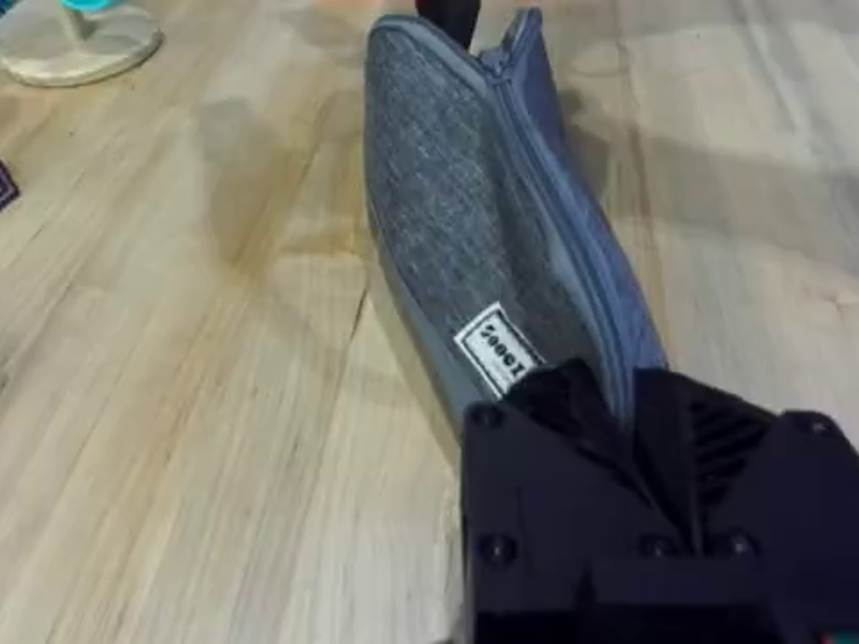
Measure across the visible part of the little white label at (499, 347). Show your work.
Physical span: about 1.9 cm
Endpoints: (476, 366), (520, 332)
Span in pixels = sqrt((520 - 476)^2 + (366 - 332)^2) = 56 px
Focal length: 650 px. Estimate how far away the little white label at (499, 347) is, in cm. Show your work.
Depth = focal length * physical span / span in pixels = 650 * 1.9 / 56 = 22.1 cm
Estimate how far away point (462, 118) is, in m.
0.248
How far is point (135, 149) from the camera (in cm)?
37.2
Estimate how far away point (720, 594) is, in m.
0.088
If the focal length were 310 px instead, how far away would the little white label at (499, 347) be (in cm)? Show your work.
Depth = focal length * physical span / span in pixels = 310 * 1.9 / 56 = 10.5 cm
